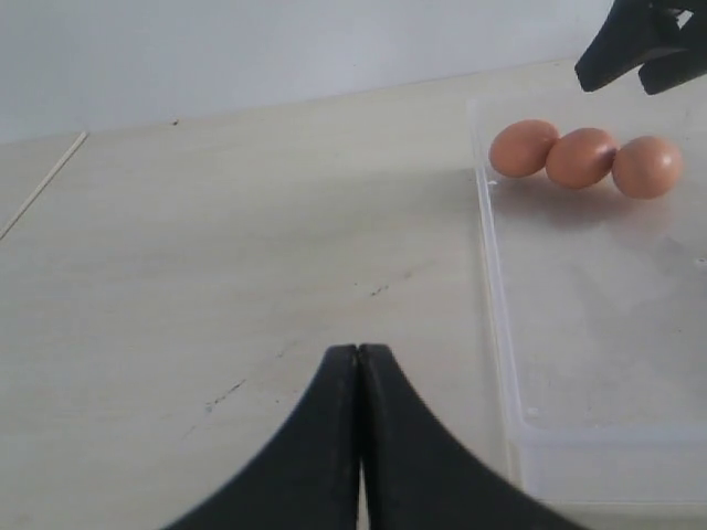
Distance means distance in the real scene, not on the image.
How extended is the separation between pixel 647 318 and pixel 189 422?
10.55 inches

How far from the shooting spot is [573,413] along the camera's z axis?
277 mm

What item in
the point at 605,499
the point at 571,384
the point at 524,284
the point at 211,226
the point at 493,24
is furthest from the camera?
the point at 493,24

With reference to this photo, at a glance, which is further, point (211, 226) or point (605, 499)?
point (211, 226)

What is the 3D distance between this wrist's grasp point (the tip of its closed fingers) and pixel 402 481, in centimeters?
5.2

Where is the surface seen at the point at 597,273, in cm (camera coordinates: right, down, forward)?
(15.7, 2.1, 35.1)

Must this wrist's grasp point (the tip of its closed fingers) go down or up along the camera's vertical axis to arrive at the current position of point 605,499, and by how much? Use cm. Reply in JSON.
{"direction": "down", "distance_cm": 8.2}

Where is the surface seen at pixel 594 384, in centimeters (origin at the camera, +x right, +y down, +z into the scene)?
(12.7, 7.6, 28.7)

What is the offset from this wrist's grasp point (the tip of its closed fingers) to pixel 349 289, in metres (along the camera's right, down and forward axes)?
(-0.003, 0.002, 0.254)

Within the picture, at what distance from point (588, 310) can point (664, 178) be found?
0.394ft

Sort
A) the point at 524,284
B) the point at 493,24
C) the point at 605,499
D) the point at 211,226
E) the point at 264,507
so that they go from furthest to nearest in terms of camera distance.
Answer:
the point at 493,24 > the point at 211,226 > the point at 524,284 > the point at 605,499 > the point at 264,507

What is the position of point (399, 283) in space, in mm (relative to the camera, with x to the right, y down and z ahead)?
(33, 29, 371)

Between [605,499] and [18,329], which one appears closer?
[605,499]

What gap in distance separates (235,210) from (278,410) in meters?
0.22

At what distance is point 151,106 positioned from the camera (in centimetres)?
67.4

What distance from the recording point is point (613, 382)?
28.6 centimetres

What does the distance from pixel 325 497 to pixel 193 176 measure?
520 mm

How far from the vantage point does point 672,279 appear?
0.34 meters

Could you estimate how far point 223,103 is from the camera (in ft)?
2.21

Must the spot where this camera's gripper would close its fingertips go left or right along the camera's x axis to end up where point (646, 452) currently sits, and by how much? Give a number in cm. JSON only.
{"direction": "right", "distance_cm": 12.9}

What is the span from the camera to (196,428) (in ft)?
1.00

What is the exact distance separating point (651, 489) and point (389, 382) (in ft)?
0.68

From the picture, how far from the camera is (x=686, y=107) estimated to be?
0.49 meters

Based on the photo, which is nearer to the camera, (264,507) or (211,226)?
(264,507)

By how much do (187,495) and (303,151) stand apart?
14.15 inches

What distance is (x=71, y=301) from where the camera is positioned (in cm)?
41.3

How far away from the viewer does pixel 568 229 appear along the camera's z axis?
1.272 ft
